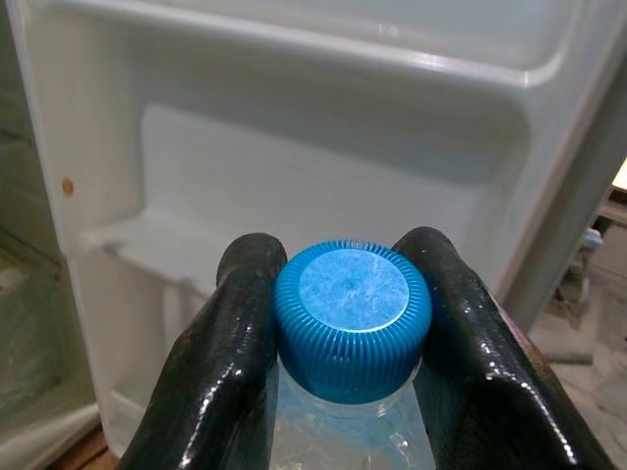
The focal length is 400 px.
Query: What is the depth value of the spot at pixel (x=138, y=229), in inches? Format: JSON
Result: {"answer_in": 14.9}
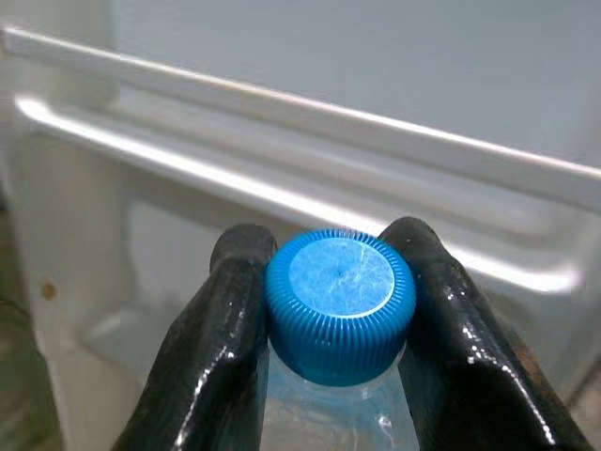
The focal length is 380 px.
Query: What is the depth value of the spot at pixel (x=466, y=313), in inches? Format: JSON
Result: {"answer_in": 2.5}
